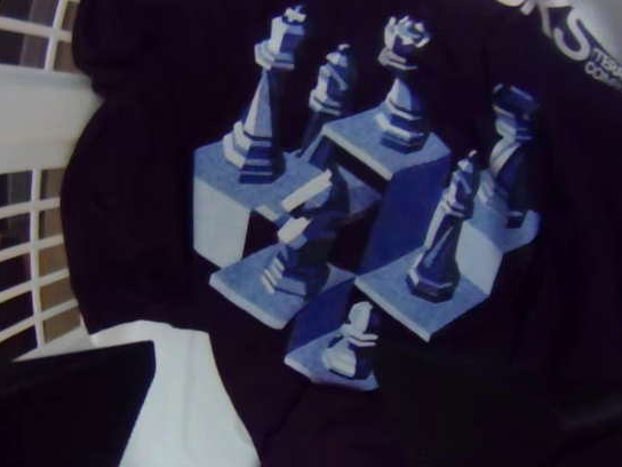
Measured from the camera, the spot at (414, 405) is 0.091m away.
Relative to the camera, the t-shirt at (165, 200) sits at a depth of 0.197m.
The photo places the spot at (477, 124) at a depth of 0.174m.
